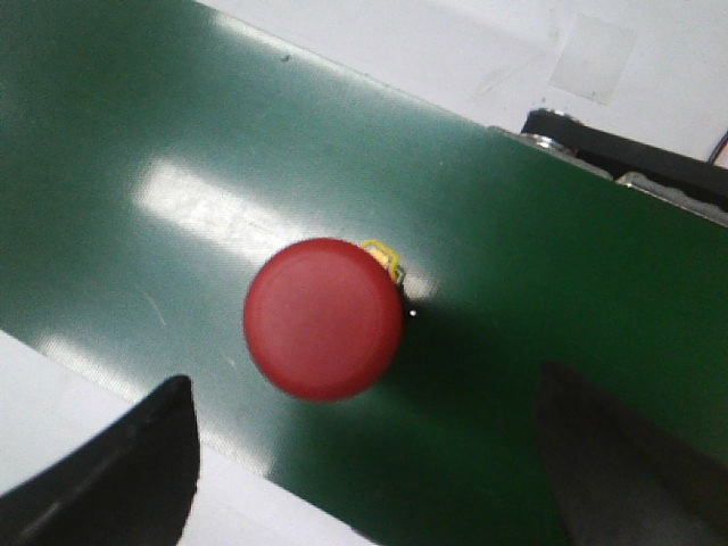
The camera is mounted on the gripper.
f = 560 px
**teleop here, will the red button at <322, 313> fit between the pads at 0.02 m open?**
No

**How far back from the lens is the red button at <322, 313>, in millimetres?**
Roughly 120 mm from the viewpoint.

